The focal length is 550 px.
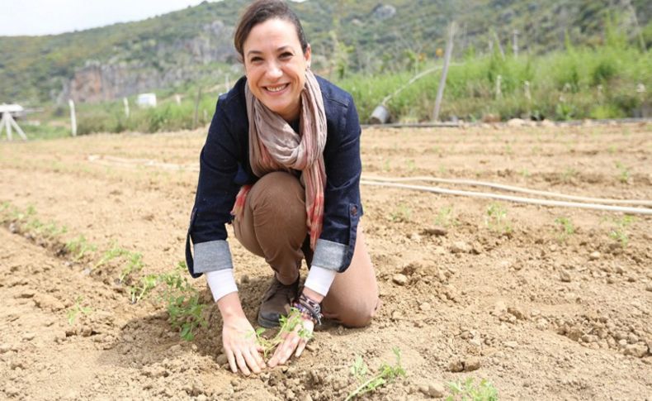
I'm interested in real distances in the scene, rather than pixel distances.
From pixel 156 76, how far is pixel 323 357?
49.2 m

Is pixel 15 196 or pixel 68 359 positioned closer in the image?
pixel 68 359

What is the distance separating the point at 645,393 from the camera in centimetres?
164

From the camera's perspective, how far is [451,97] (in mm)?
10211

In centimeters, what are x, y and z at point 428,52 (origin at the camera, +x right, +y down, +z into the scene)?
(485, -697, 2591)

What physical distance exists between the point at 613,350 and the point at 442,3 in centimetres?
3450

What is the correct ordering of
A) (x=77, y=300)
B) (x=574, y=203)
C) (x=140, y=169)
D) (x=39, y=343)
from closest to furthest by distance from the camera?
(x=39, y=343)
(x=77, y=300)
(x=574, y=203)
(x=140, y=169)

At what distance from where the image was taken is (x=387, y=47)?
103ft

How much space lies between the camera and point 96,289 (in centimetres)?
275

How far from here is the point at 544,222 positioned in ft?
10.9

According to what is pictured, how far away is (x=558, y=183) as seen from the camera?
13.8 feet

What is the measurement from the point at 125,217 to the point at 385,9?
39270 millimetres

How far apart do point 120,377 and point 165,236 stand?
1652mm

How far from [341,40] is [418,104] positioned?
83.2ft

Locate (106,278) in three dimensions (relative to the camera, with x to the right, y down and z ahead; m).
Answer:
(-1.17, 0.41, 2.92)

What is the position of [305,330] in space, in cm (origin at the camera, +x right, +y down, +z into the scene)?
(-7, 45, 190)

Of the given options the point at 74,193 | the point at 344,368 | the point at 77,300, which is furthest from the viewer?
the point at 74,193

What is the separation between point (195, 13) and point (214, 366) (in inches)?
2367

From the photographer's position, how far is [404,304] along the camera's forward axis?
93.5 inches

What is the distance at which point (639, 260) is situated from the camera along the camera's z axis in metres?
2.64

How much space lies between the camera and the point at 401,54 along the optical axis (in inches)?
976

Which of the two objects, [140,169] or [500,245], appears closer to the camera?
[500,245]
